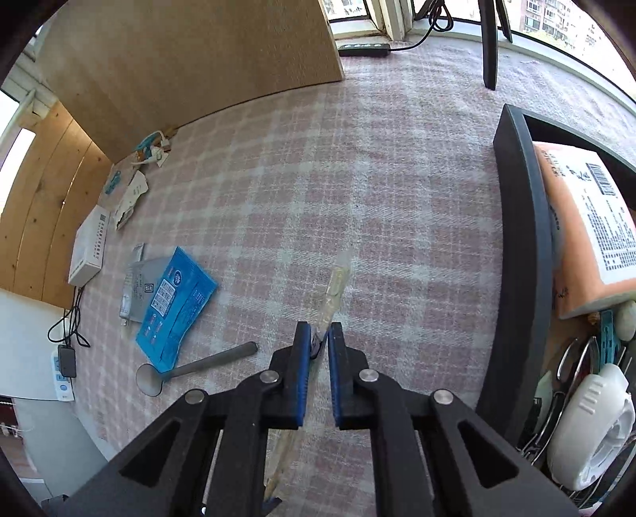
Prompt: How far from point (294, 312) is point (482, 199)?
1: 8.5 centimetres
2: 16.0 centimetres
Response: 2

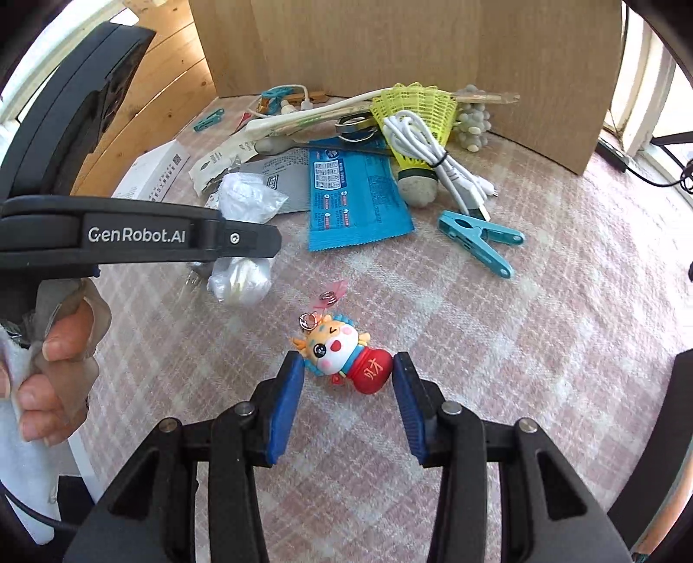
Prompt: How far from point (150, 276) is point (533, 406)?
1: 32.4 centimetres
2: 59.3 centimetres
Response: 1

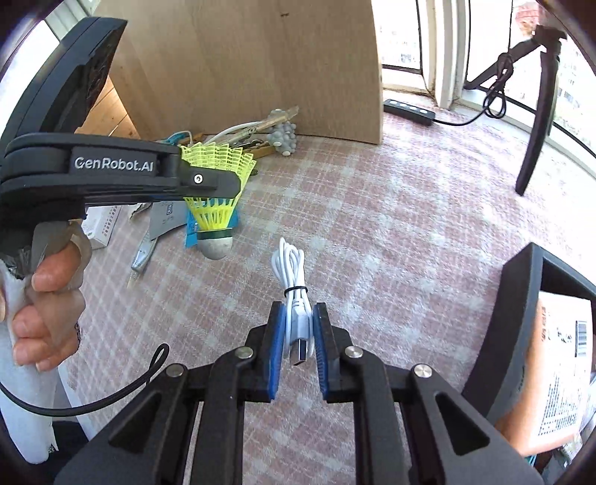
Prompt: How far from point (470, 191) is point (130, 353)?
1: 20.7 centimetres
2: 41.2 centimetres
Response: 2

